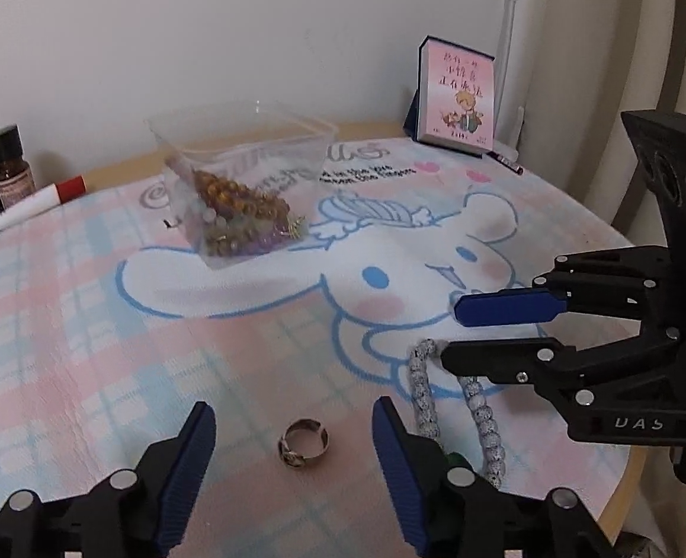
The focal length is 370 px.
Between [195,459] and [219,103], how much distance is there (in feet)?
1.332

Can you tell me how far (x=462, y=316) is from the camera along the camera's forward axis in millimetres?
188

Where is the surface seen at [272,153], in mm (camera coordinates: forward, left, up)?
(182, 35, 67)

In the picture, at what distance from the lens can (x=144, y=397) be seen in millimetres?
131

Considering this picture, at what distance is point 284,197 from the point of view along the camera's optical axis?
8.34 inches

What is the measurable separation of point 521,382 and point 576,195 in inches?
26.46

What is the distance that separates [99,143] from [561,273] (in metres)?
0.419

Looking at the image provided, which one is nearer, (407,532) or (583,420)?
(407,532)

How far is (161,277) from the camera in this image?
18.9 cm

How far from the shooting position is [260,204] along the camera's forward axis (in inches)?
8.05

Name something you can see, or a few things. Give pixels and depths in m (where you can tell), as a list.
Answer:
- silver ring (304,444)
- cartoon mat (77,349): 0.140 m

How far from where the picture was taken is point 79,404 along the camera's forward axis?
4.69 inches

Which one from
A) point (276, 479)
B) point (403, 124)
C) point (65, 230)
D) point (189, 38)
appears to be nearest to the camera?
point (276, 479)

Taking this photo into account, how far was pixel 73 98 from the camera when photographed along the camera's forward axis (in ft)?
0.853

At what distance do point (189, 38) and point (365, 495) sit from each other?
430 millimetres

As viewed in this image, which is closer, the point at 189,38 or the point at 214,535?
the point at 214,535

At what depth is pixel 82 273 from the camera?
0.590 ft

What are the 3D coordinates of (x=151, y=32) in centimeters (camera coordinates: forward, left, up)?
(27.7, 18.4, 26.6)
